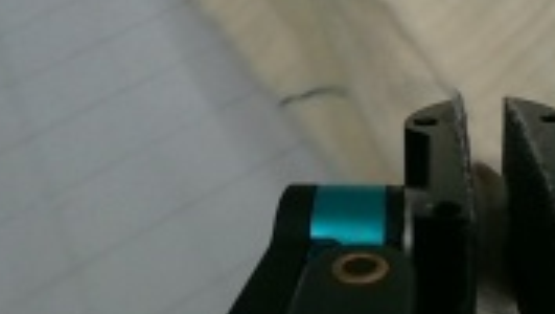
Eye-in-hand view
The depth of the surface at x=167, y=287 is 14.3 cm.
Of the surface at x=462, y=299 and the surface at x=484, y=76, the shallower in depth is the surface at x=462, y=299.
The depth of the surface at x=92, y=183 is 16.2 cm.
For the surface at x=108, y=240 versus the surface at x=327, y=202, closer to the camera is the surface at x=327, y=202.
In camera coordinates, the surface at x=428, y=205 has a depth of 7.7 cm.
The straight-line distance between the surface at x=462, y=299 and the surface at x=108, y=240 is 9.6 cm.
